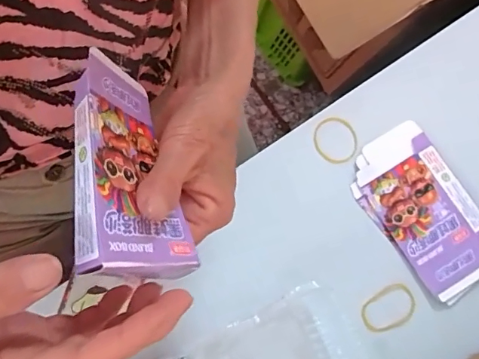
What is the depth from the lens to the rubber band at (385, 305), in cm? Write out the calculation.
Opposite edges: (364, 325), (413, 293)
Actual size across the view ≈ 5.2 cm
Size in the image = √((413 - 364)² + (325 - 293)²) = 59 px
Focal length ≈ 450 px
Depth = focal length × actual size / size in the image = 450 × 5.2 / 59 = 39.7 cm
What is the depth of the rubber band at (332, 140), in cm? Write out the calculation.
Opposite edges: (335, 115), (335, 164)
Actual size across the view ≈ 4.7 cm
Size in the image = 164 - 115 = 49 px
Depth = focal length × actual size / size in the image = 450 × 4.7 / 49 = 43.2 cm
